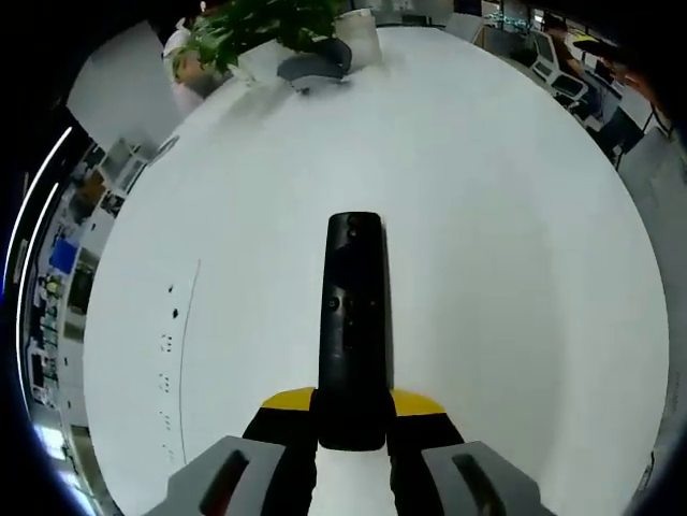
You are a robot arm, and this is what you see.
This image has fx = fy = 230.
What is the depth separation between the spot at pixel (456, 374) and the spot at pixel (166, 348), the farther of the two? 53 millimetres
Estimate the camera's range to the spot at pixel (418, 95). 244 millimetres
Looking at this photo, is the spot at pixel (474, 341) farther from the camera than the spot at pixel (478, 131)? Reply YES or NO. NO
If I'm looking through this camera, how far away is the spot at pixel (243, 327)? 168 millimetres
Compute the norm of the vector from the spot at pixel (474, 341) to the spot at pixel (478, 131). 230 millimetres
